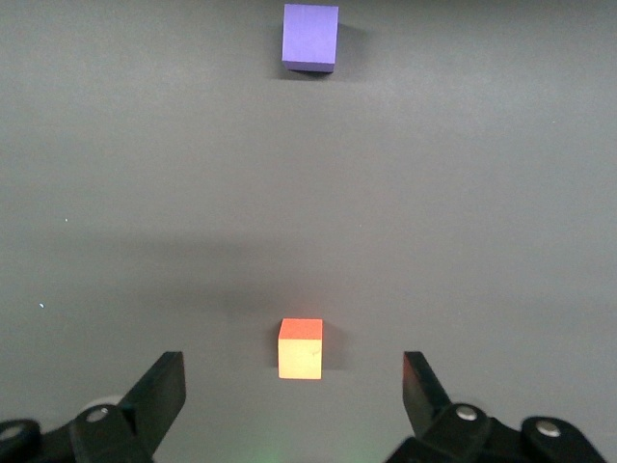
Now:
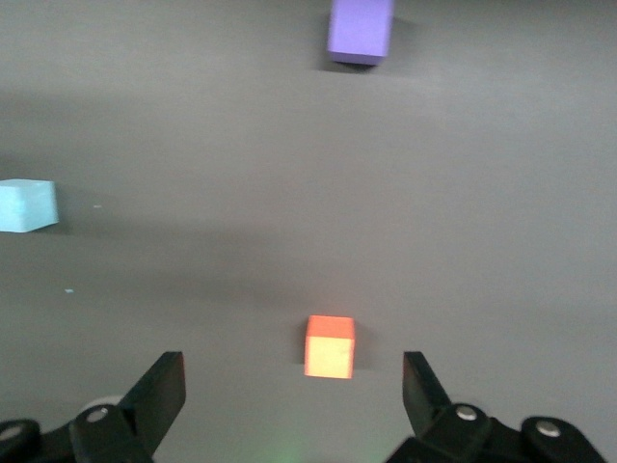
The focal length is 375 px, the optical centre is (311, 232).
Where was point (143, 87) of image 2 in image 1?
[105, 101]
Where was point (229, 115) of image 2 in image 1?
[191, 125]
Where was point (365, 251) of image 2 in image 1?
[331, 253]
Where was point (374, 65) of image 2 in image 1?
[328, 72]
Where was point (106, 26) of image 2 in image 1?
[65, 43]
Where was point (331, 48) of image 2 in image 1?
[285, 58]
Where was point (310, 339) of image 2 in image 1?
[282, 341]
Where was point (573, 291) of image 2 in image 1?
[535, 284]
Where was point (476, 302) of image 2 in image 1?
[443, 298]
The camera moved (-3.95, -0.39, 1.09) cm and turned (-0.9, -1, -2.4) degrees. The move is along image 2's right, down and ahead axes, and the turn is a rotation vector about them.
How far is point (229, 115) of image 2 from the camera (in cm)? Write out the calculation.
Match in image 1: (191, 125)
Lens distortion: small
Without the rotation = (191, 125) rotated by (0.9, 1, 2.4) degrees = (202, 114)
Disparity in x = 202 - 229 = -27 px
Pixels from centre = 202 - 311 = -109 px
Depth = (focal length * move right - pixels from centre * move ahead) / disparity = (375 * (-3.95) - (-109) * 1.09) / (-27) = (-1481.25 - (-118.81)) / (-27) = -1362.44 / (-27) = 50.5 cm
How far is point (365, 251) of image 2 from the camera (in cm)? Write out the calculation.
Match in image 1: (331, 253)
Lens distortion: small
Without the rotation = (331, 253) rotated by (0.9, 1, 2.4) degrees = (337, 248)
Disparity in x = 337 - 365 = -28 px
Pixels from centre = 337 - 311 = 26 px
Depth = (focal length * move right - pixels from centre * move ahead) / disparity = (375 * (-3.95) - 26 * 1.09) / (-28) = (-1481.25 - 28.34) / (-28) = -1509.59 / (-28) = 53.9 cm
